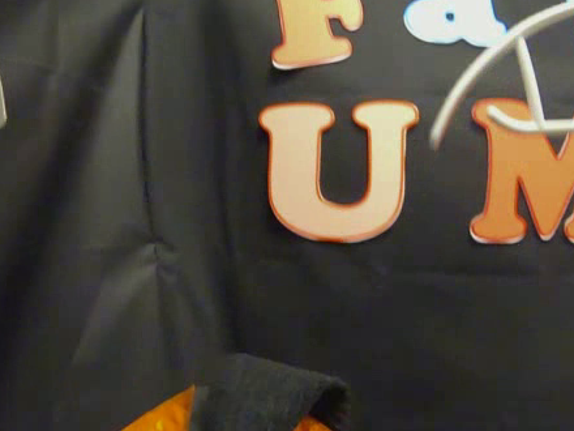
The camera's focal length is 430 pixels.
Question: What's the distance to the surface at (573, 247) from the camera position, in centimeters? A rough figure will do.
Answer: 67 cm.

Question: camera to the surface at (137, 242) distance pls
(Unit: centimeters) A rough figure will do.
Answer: 89 cm.

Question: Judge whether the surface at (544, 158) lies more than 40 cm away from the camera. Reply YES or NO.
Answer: YES.

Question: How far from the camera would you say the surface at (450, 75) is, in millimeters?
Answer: 737 mm.

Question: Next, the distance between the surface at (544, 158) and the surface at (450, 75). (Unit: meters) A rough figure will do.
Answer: 0.26 m.

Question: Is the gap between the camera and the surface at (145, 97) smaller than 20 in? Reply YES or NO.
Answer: NO.

